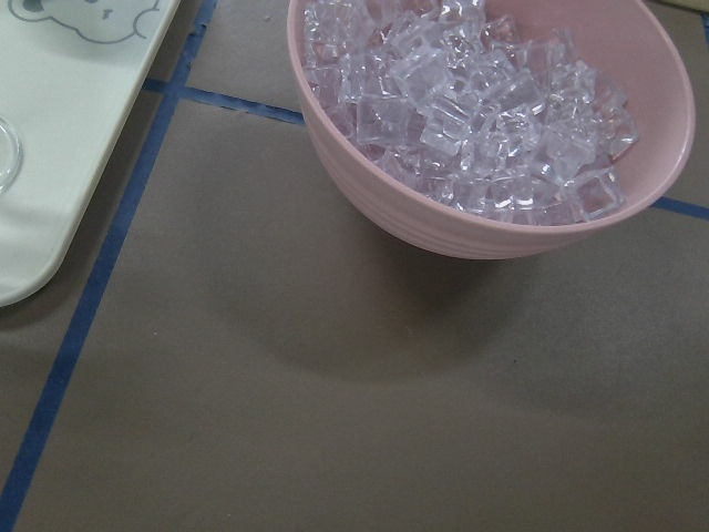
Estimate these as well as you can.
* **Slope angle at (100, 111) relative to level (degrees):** 0
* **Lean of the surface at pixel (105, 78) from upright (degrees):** 90
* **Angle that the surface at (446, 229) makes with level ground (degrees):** 79
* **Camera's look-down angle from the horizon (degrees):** 64
